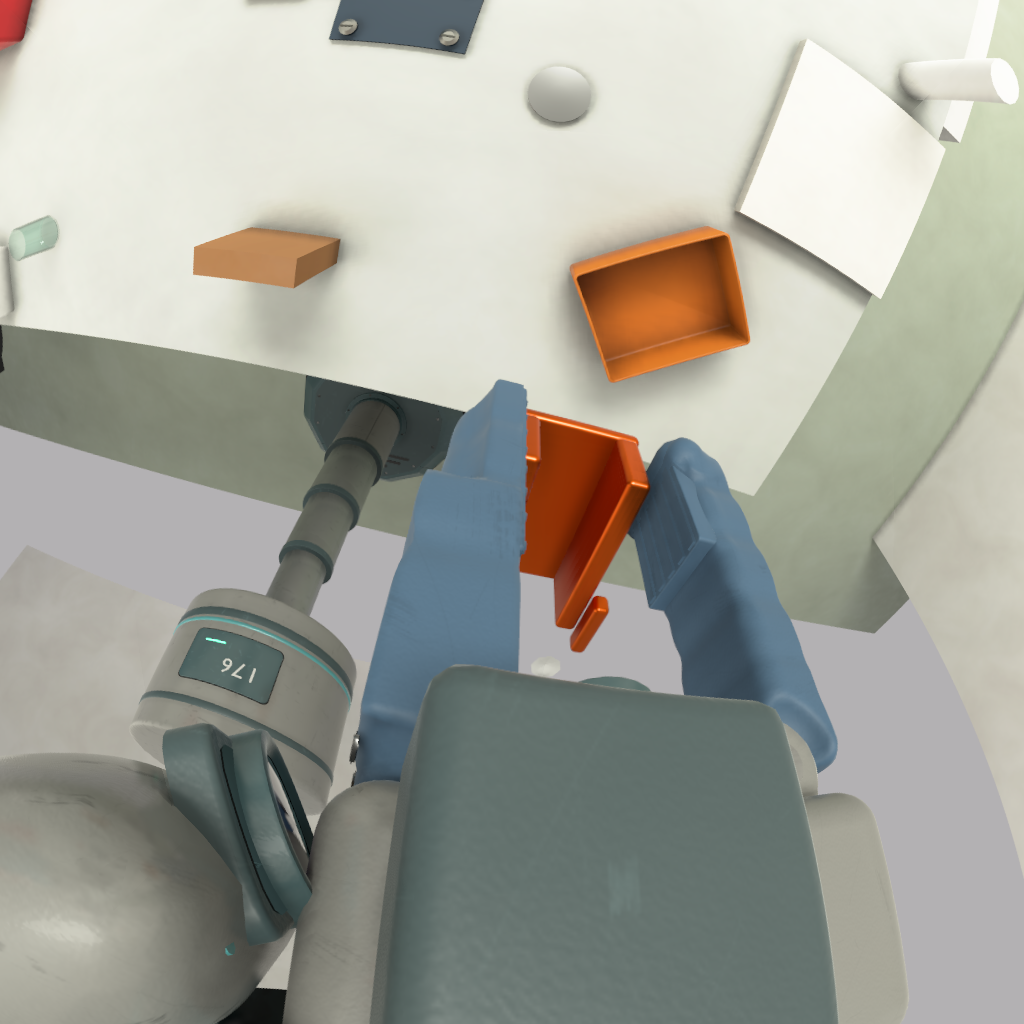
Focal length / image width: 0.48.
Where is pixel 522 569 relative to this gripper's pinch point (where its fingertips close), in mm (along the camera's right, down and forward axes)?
(3, 48, 48)

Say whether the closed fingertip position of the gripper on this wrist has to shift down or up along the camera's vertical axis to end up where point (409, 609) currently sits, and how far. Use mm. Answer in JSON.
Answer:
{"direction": "down", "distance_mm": 39}

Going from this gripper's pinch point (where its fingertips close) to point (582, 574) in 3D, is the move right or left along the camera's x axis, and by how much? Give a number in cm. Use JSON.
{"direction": "right", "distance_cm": 2.3}

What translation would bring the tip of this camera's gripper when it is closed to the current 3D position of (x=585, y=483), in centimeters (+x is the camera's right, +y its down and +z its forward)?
(2.5, 1.5, 1.9)

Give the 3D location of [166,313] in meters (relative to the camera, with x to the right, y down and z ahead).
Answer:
(-0.474, -0.272, 0.511)

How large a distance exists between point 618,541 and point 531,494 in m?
0.04

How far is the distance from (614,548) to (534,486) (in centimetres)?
3.6

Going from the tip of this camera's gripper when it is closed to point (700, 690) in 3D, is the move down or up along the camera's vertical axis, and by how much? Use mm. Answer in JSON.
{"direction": "down", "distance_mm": 65}

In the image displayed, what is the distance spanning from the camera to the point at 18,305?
1.514 feet

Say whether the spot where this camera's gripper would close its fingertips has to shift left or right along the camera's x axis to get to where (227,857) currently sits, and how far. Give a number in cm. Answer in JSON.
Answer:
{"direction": "left", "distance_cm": 2.4}

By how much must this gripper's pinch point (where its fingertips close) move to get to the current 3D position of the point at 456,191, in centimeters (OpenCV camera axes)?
(-6.0, -31.6, 28.9)

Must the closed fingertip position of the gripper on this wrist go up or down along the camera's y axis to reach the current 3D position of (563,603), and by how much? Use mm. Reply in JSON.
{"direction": "down", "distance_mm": 59}

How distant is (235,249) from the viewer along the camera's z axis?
1.210ft

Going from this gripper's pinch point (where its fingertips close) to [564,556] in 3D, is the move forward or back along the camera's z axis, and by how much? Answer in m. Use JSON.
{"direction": "forward", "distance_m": 0.041}

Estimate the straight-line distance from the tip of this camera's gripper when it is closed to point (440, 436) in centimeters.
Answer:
135.5

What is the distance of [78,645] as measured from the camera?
1997mm

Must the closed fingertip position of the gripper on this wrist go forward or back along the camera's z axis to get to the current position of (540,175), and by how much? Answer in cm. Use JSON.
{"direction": "forward", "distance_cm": 27.5}

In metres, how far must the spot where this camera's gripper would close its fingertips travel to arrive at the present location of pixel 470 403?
0.47

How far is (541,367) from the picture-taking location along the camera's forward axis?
0.57 metres

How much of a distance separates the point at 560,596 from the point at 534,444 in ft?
0.23
